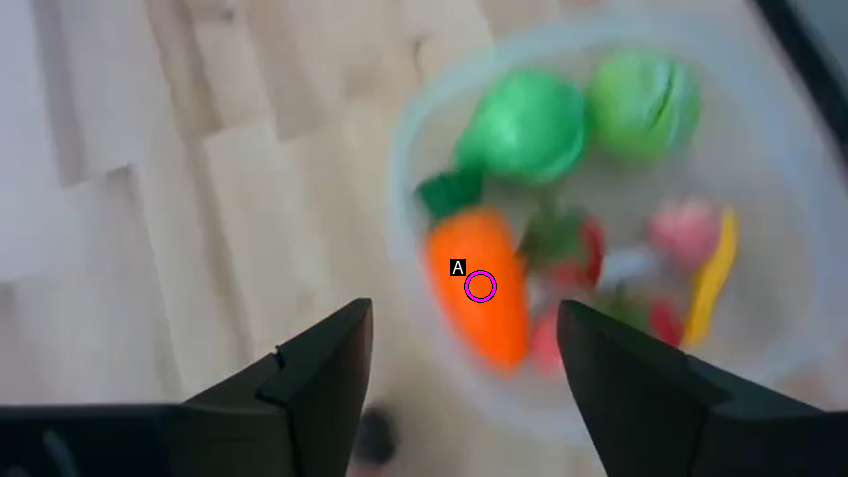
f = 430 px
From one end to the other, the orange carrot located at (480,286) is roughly nine centimetres.
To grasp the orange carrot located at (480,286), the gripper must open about four centimetres.
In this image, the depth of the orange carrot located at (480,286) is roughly eighteen centimetres.
